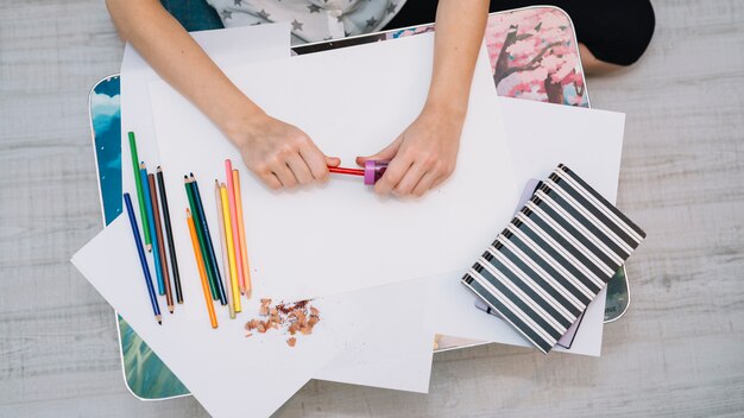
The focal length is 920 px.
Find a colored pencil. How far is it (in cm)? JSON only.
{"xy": [225, 253], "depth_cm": 114.5}
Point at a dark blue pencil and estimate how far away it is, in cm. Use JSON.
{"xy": [143, 258], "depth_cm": 114.1}
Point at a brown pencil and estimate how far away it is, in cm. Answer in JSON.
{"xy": [161, 242], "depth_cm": 114.2}
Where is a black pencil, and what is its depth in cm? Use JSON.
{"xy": [169, 236], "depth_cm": 114.6}
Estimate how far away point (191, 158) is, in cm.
117.2
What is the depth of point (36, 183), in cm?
149.7
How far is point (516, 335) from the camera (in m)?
1.126
